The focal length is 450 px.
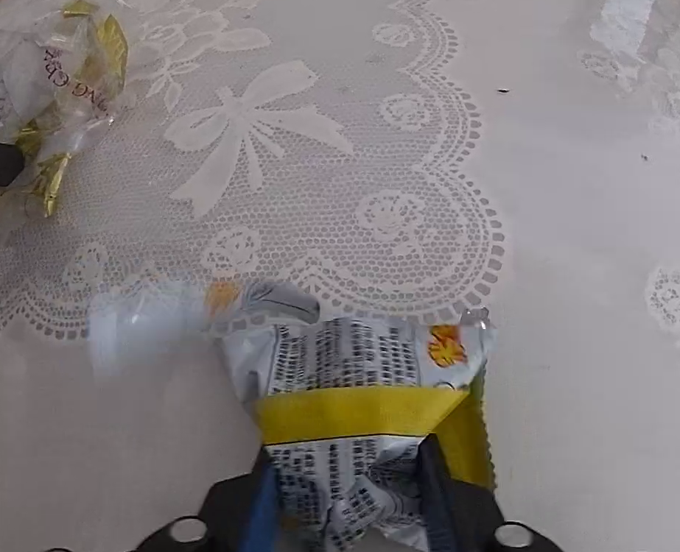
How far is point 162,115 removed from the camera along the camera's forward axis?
183 mm

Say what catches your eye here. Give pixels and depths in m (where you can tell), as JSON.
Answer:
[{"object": "yellow-banded snack wrapper", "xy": [360, 402], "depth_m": 0.101}, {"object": "lace-covered desk", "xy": [603, 299]}]

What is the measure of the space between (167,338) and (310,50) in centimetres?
14.3

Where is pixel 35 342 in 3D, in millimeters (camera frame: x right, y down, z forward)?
(-115, 21, 143)

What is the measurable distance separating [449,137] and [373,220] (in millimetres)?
50

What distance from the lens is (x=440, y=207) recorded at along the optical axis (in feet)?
0.511

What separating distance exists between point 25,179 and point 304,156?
126 mm

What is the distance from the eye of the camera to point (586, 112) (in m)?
0.176

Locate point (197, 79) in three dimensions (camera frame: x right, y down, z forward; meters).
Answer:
(-0.066, -0.093, 0.191)

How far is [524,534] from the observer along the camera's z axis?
6.8cm

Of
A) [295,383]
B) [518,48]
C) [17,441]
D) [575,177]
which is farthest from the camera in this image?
[518,48]

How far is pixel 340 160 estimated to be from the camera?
0.166 metres

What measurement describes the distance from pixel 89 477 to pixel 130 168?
120 millimetres

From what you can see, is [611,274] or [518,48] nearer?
[611,274]

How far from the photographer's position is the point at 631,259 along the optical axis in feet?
0.478

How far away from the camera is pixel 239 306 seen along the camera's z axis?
133 millimetres

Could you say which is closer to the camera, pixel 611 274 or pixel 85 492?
pixel 85 492

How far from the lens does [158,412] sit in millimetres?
131
